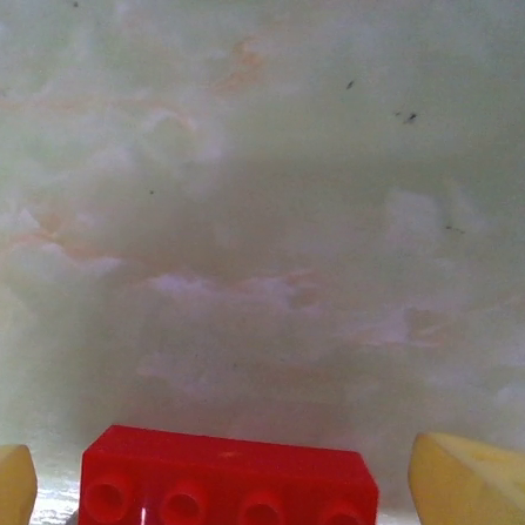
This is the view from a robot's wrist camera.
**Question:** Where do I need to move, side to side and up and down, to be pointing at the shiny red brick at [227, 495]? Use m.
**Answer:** right by 0.001, down by 0.010

